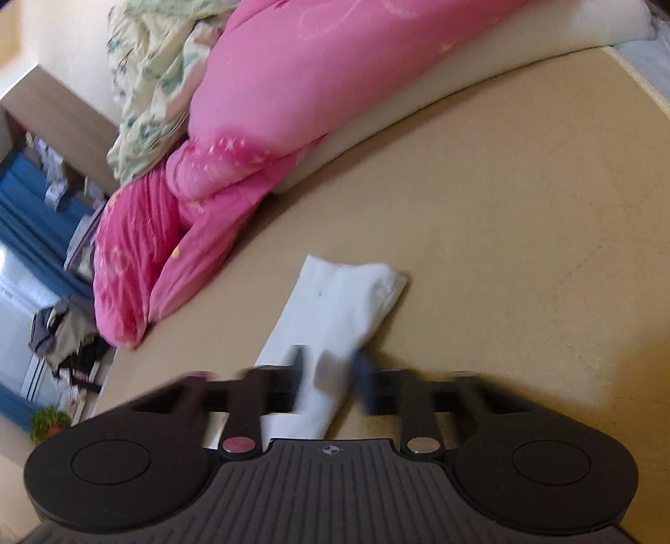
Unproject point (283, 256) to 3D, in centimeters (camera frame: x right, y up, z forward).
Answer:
(-5.7, 2.6, 34.4)

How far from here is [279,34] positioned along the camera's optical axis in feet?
0.865

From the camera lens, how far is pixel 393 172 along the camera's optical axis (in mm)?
283

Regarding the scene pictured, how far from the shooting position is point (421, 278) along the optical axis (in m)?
0.182

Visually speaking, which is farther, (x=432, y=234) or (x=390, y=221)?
(x=390, y=221)

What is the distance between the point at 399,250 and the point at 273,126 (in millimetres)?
211

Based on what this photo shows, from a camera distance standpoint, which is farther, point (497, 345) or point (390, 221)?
point (390, 221)

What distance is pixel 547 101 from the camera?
18.0 centimetres

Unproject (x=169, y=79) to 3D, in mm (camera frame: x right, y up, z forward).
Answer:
(-318, 387, 453)

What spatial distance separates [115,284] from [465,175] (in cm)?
78.0

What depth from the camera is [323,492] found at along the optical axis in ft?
0.151

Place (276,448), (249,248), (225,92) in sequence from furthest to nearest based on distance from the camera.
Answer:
(249,248)
(225,92)
(276,448)

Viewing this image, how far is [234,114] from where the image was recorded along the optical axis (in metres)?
0.332

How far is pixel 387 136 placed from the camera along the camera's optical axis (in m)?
0.340

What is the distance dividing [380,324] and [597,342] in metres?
0.109

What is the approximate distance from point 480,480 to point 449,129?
28.9cm

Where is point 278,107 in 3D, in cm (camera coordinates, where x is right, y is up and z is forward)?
(-6.0, 18.4, 29.6)

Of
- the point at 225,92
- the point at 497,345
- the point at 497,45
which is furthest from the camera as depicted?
the point at 225,92

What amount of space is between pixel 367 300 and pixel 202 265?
401mm

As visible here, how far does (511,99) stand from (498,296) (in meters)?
0.201

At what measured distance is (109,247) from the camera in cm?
59.9

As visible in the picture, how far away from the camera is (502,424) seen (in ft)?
0.197
